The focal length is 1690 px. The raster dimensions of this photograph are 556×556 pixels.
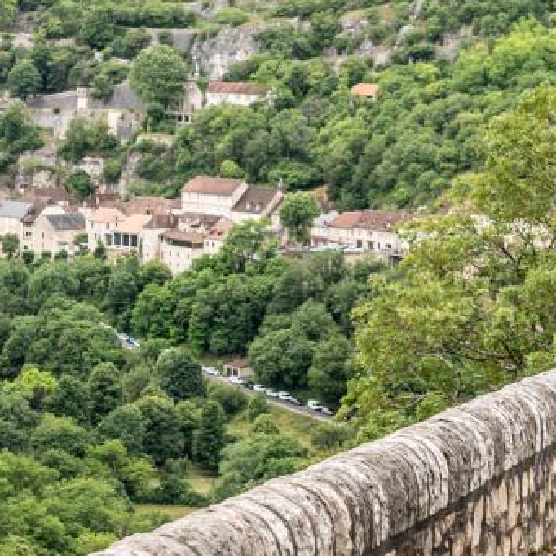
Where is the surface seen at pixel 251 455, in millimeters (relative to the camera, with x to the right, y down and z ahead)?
(-1074, 7344, 69922)

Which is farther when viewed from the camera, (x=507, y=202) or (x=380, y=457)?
(x=507, y=202)

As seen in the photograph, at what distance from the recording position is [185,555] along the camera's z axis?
14.9ft

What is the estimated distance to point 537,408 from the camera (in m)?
7.70

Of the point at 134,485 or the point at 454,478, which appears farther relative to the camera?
the point at 134,485

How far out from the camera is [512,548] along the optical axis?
7.30 m

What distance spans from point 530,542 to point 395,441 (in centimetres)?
168

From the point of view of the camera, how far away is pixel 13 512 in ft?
174

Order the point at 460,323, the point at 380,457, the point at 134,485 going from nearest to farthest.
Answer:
the point at 380,457, the point at 460,323, the point at 134,485

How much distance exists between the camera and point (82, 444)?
253 feet

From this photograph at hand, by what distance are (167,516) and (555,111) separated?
44.4 metres

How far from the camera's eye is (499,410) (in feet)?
23.7

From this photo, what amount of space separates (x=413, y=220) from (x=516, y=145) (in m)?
2.42

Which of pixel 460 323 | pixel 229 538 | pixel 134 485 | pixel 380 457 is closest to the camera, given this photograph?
pixel 229 538

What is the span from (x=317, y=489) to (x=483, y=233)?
16458 mm

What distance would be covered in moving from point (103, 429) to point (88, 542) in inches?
1251

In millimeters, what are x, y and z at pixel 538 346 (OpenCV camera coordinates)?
(3028, 796, 19512)

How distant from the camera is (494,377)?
65.4 feet

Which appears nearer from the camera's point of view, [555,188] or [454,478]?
[454,478]

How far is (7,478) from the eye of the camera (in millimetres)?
61715

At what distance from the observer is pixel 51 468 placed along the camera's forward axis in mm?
67822

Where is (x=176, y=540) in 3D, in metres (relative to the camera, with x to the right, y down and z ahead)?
(-0.27, 0.71, 4.61)

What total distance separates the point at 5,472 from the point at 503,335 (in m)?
44.6
